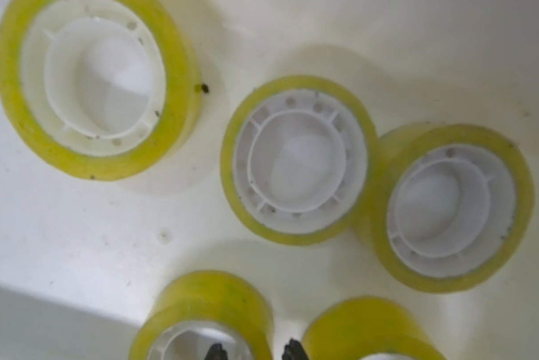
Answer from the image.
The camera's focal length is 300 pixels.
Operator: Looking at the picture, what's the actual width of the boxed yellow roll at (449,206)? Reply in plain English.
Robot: Measured across, the boxed yellow roll at (449,206) comes to 1.8 in.
